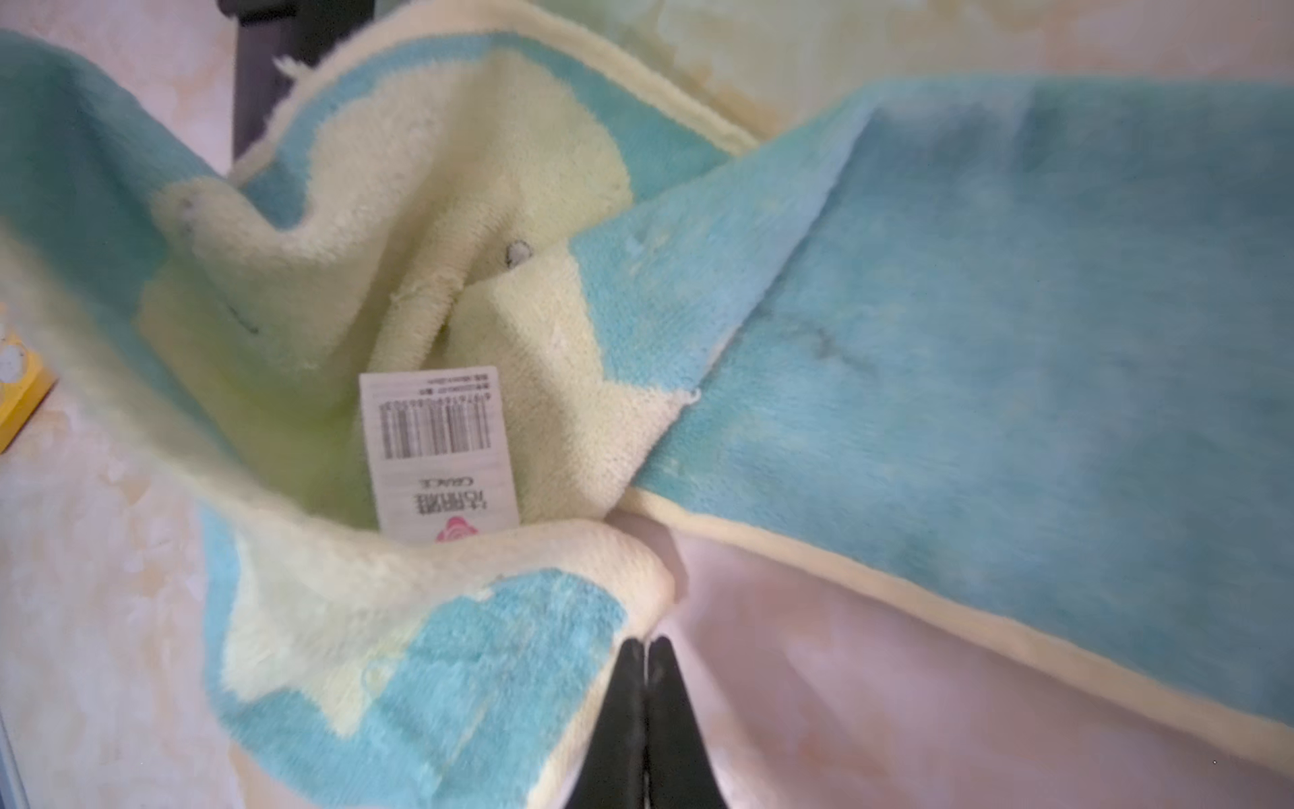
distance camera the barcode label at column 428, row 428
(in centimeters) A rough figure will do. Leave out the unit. 10
